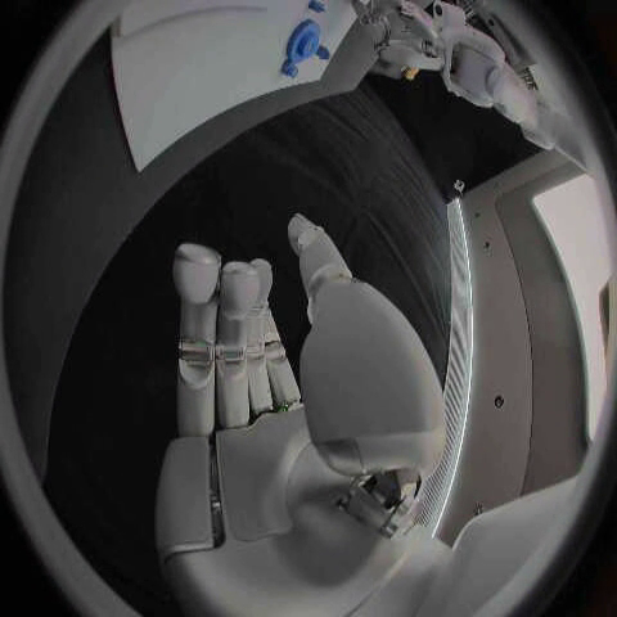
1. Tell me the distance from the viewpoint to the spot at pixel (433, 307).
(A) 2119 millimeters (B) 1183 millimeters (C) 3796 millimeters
B
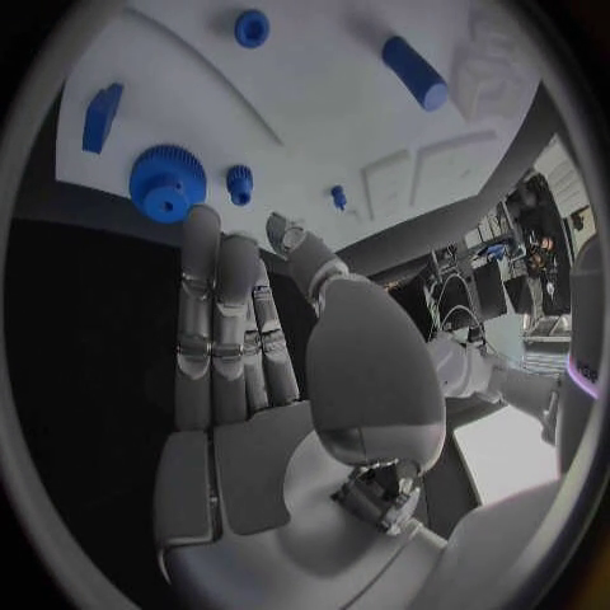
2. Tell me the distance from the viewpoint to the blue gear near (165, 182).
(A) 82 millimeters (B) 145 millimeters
A
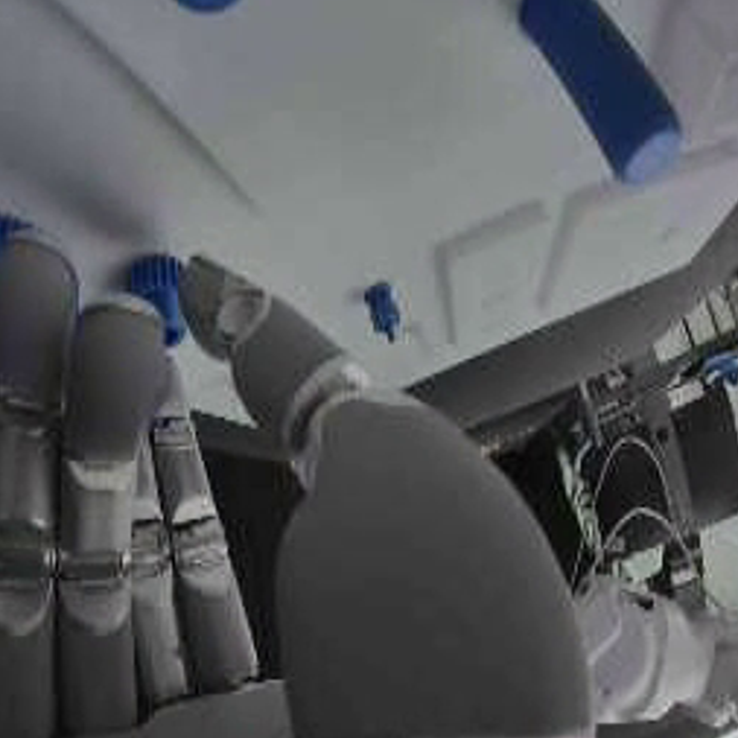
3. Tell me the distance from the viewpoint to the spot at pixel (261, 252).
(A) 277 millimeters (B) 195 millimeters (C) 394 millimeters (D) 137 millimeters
D
